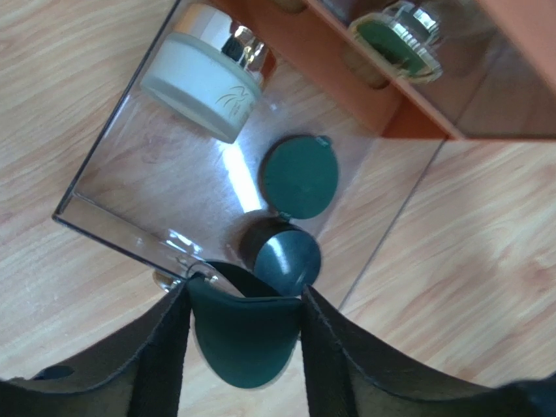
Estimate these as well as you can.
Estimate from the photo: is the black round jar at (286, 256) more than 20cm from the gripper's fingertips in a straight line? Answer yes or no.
No.

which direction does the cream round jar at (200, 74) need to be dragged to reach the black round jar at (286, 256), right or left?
Right.

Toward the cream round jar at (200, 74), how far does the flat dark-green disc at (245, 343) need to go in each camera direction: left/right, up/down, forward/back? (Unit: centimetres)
Left by 2.1cm, up by 11.1cm, forward by 5.2cm.

